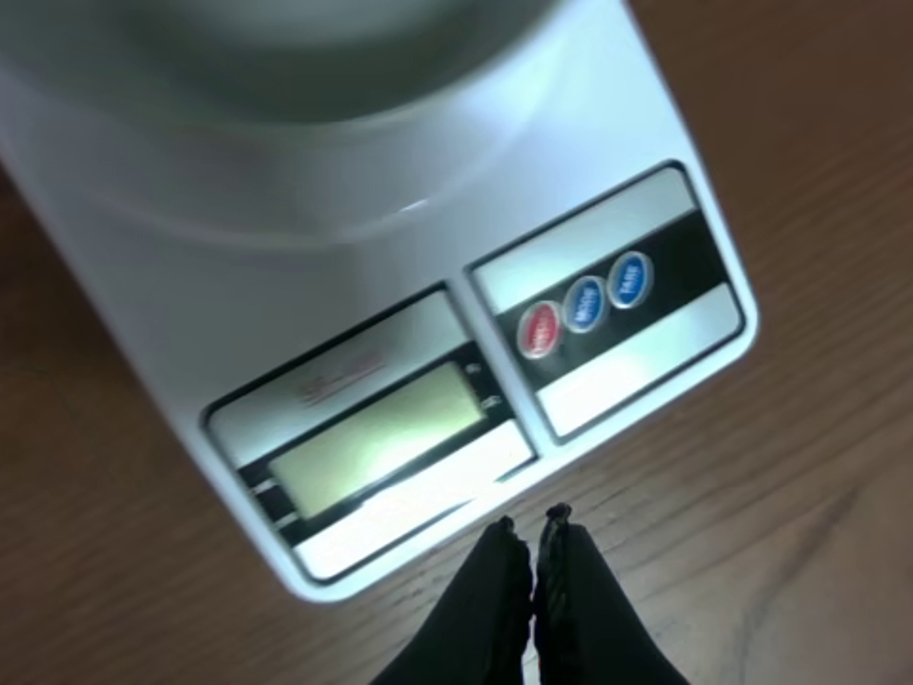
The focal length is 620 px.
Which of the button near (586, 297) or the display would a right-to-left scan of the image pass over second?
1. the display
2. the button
1
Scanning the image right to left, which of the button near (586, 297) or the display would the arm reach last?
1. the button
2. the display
2
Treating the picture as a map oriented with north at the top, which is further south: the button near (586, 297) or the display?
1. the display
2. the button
1
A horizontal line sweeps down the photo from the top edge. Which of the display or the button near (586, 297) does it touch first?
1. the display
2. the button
2
